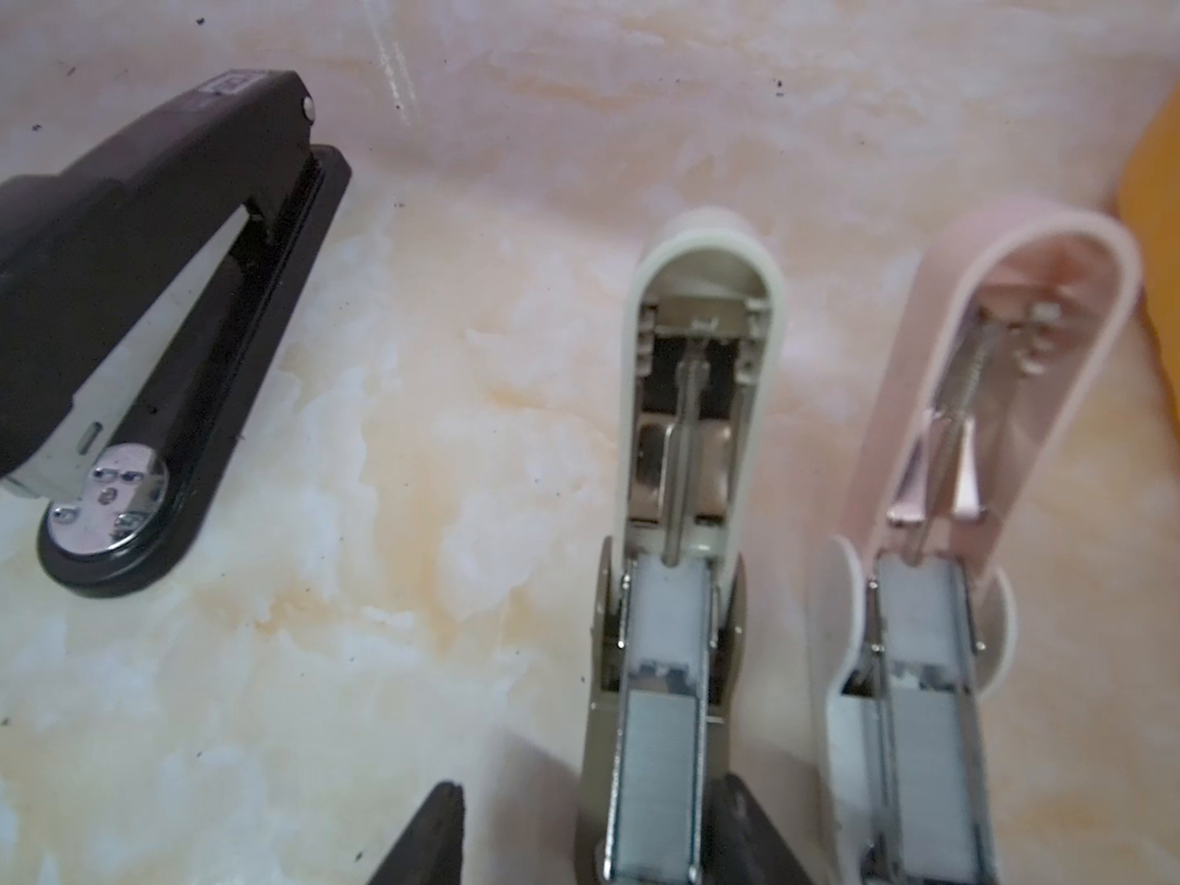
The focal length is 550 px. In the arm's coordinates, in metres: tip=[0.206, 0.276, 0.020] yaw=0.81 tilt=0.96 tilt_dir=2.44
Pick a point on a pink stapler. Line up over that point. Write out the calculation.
Pink stapler: pixel (935, 599)
Where the gripper would land: (582, 809)
Error right in the picture ≈ 0.066 m
Error up in the picture ≈ 0.031 m
Picture right, in the arm's axes = (cos(yaw), sin(yaw)) = (cos(0.81), sin(0.81)) = (0.689, 0.724)
Picture up, in the arm's axes = (-sin(yaw), cos(yaw)) = (-0.724, 0.689)
Move = error right · picture right + error up · picture up = 0.066 · (0.689, 0.724) + 0.031 · (-0.724, 0.689) = (0.023, 0.069) m
New position = tip + move = (0.206, 0.276) + (0.023, 0.069) = (0.229, 0.345) m
Distance to move = √(0.023² + 0.069²) = 0.073 m
Lined up already (within 0.02 m)? 0.073 ≥ 0.02, so no
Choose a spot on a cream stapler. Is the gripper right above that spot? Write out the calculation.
Cream stapler: pixel (680, 581)
Where the gripper would land: (582, 809)
Error right in the picture ≈ 0.020 m
Error up in the picture ≈ 0.036 m
Picture right, in the arm's axes = (cos(yaw), sin(yaw)) = (cos(0.81), sin(0.81)) = (0.689, 0.724)
Picture up, in the arm's axes = (-sin(yaw), cos(yaw)) = (-0.724, 0.689)
Move = error right · picture right + error up · picture up = 0.020 · (0.689, 0.724) + 0.036 · (-0.724, 0.689) = (-0.012, 0.039) m
New position = tip + move = (0.206, 0.276) + (-0.012, 0.039) = (0.194, 0.315) m
Distance to move = √((-0.012)² + 0.039²) = 0.041 m
Lined up (within 0.02 m)? 0.041 ≥ 0.02, so no
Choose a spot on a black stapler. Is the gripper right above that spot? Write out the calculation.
Black stapler: pixel (81, 342)
Where the gripper would land: (582, 809)
Error right in the picture ≈ -0.101 m
Error up in the picture ≈ 0.082 m
Picture right, in the arm's axes = (cos(yaw), sin(yaw)) = (cos(0.81), sin(0.81)) = (0.689, 0.724)
Picture up, in the arm's axes = (-sin(yaw), cos(yaw)) = (-0.724, 0.689)
Move = error right · picture right + error up · picture up = -0.101 · (0.689, 0.724) + 0.082 · (-0.724, 0.689) = (-0.129, -0.017) m
New position = tip + move = (0.206, 0.276) + (-0.129, -0.017) = (0.077, 0.259) m
Distance to move = √((-0.129)² + (-0.017)²) = 0.130 m
Lined up (within 0.02 m)? 0.130 ≥ 0.02, so no
